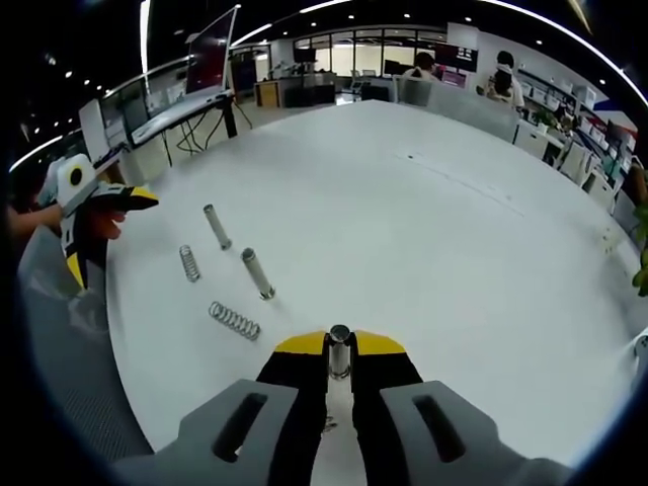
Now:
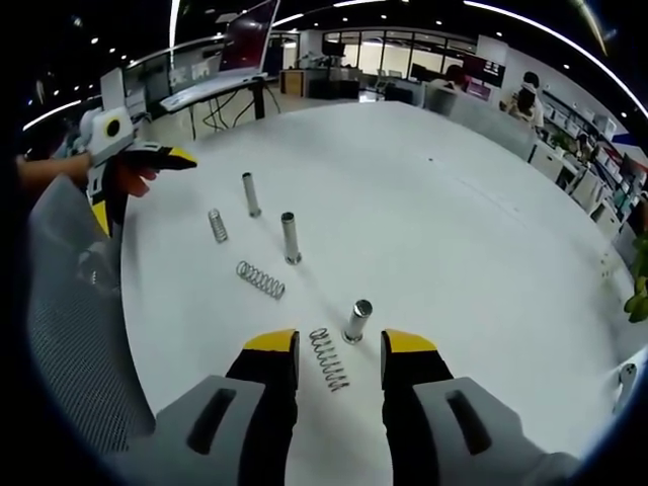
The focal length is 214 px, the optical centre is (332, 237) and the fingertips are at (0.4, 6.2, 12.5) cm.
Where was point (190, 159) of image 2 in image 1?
[152, 197]
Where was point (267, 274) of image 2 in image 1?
[241, 315]
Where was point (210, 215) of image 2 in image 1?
[181, 252]
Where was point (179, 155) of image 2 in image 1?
[140, 195]
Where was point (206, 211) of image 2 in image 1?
[177, 247]
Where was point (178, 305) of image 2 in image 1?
[161, 351]
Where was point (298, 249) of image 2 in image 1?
[268, 283]
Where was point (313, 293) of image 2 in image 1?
[289, 326]
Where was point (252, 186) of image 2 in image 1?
[216, 218]
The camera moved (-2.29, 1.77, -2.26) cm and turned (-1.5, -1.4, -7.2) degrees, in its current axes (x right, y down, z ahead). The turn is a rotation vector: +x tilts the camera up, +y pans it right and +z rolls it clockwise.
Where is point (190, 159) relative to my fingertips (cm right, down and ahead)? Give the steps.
In image 1: (152, 197)
Lens distortion: too large to triangulate
Depth ≈ 21.4 cm
Right of the camera ≈ -17.8 cm
Down from the camera ≈ -9.9 cm
Offset = (right, down, depth) - fingertips = (-17.8, -9.9, 21.4) - (0.4, 6.2, 12.5) = (-18.2, -16.1, 8.9) cm
Would the fingertips close on that exact spot? no
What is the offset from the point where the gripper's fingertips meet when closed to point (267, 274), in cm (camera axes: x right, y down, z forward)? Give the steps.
In image 1: (241, 315)
Lens distortion: too large to triangulate
Depth ≈ 19.5 cm
Right of the camera ≈ -6.1 cm
Down from the camera ≈ 3.5 cm
Offset = (right, down, depth) - fingertips = (-6.1, 3.5, 19.5) - (0.4, 6.2, 12.5) = (-6.5, -2.7, 7.0) cm
Would the fingertips close on that exact spot? no
